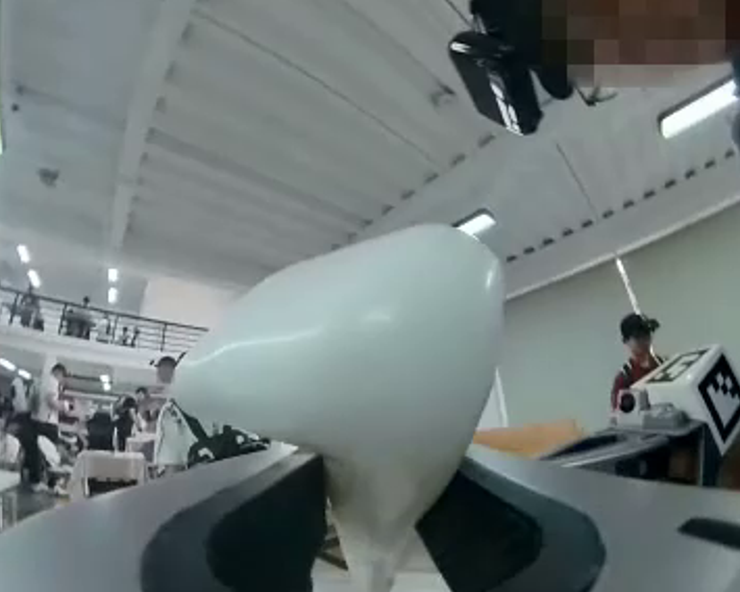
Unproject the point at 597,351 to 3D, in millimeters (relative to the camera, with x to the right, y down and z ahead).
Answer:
(2436, 611, 2959)

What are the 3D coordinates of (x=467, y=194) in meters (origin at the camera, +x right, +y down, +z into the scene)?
(0.801, -0.820, 2.430)

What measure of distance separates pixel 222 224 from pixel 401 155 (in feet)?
5.19

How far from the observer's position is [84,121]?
4.385 ft

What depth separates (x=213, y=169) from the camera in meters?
1.90

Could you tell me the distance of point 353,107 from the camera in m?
1.61

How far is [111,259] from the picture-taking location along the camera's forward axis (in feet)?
7.35

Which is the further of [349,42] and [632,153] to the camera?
[632,153]

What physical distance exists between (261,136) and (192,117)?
1.387 feet

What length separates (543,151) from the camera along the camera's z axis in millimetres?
1971

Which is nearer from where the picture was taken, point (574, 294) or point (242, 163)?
point (242, 163)

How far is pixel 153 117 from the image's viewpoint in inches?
56.41

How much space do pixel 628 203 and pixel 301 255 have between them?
11.161ft

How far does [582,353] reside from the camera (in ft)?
10.08

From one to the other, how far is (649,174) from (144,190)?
4242 millimetres

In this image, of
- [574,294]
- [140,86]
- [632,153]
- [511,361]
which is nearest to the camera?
[140,86]

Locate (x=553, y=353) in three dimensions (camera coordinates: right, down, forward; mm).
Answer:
(2091, 667, 3300)

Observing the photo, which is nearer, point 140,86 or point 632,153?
point 140,86

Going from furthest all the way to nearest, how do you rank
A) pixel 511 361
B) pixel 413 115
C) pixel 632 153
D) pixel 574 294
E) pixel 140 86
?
pixel 511 361
pixel 574 294
pixel 632 153
pixel 413 115
pixel 140 86

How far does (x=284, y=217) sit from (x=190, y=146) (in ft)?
3.13

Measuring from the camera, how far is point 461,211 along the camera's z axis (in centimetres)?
264.0

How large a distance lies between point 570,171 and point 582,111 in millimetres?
652

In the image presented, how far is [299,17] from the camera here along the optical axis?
1.11 meters
